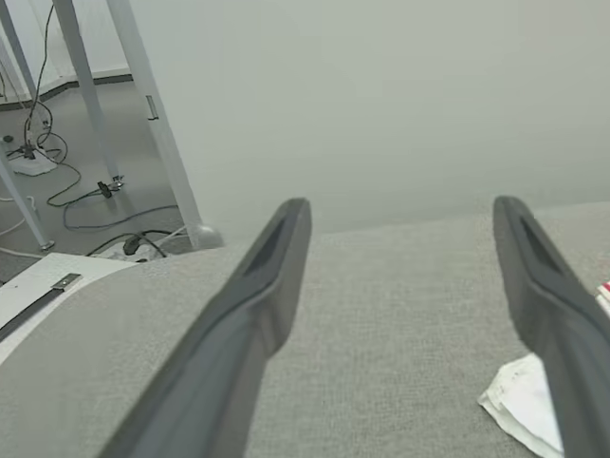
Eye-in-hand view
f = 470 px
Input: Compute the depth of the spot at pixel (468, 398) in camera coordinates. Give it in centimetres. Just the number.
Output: 25.9
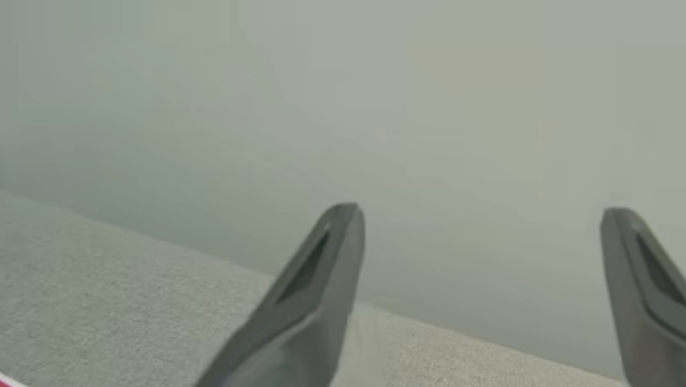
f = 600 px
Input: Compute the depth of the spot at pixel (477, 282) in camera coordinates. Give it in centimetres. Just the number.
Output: 63.5
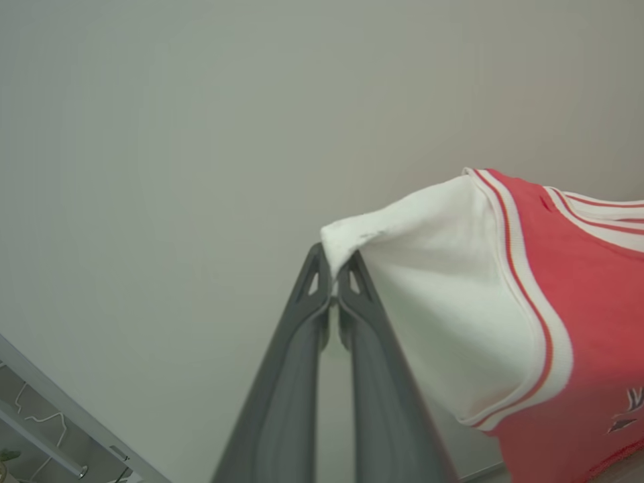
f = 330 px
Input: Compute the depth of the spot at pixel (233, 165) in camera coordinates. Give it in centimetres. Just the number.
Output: 30.3
